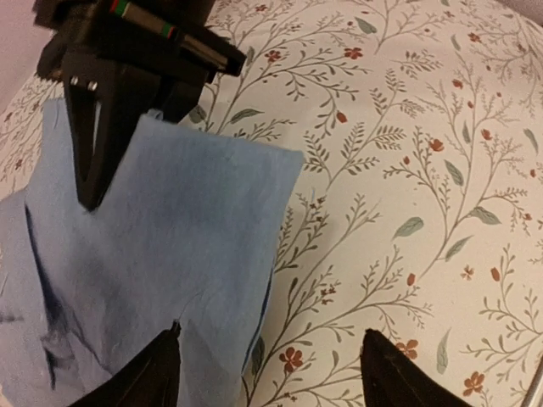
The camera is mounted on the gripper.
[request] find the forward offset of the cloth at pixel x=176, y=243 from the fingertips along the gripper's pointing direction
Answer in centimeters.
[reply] Still 3.8 cm.
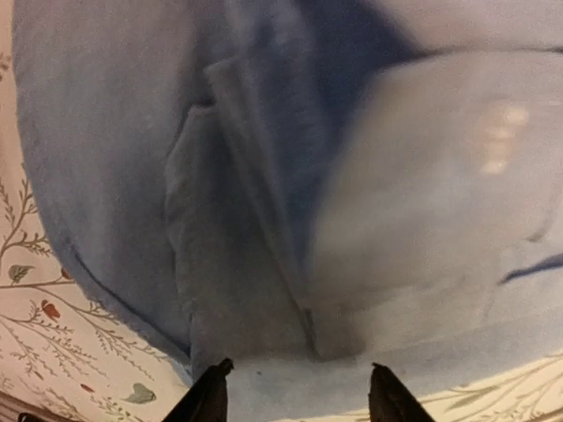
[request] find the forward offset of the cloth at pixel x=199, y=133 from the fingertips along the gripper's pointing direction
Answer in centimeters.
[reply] Still 2.0 cm.
